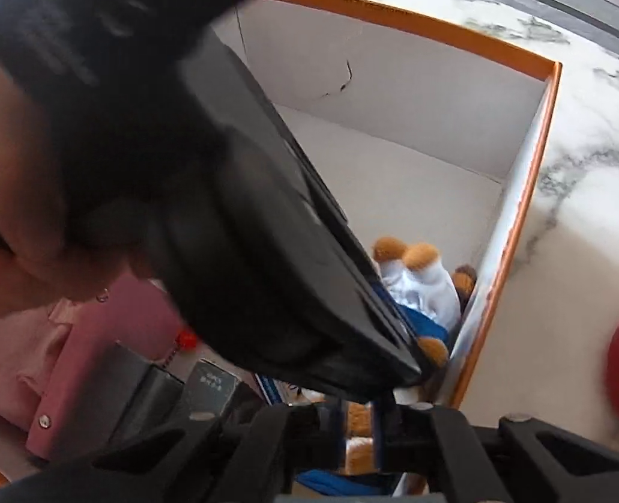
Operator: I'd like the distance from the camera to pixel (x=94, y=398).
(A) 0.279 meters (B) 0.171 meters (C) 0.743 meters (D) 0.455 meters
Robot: B
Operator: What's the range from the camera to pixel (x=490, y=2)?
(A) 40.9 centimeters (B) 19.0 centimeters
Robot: A
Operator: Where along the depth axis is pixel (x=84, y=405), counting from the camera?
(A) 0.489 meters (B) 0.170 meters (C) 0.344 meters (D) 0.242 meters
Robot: B
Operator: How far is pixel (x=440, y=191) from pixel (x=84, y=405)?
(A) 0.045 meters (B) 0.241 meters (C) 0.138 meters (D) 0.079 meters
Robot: B
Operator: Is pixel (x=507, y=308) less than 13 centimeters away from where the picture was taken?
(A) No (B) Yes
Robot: A
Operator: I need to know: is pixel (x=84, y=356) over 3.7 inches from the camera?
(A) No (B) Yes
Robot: B
